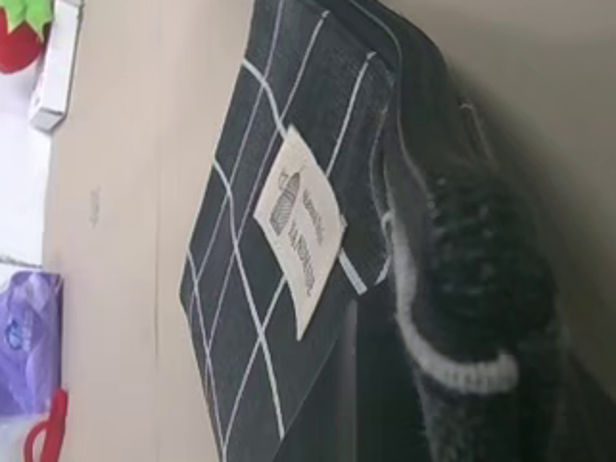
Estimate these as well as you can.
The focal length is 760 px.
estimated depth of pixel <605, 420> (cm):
7.1
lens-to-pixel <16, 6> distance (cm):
70.4
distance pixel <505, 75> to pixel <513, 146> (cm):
1.4
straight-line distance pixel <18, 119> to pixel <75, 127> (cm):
16.6
